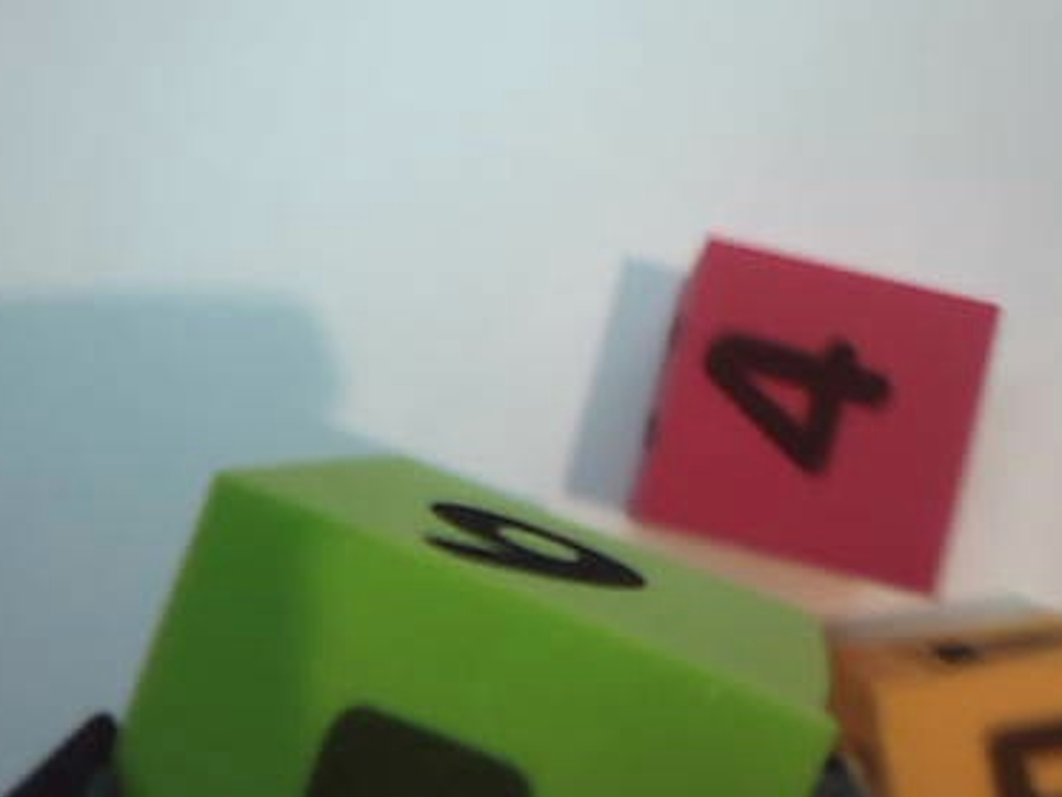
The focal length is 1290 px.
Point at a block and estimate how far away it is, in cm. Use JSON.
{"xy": [432, 707], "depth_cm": 9.5}
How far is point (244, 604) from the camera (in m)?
0.098
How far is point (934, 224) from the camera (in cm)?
26.7
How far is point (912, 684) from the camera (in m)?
0.206
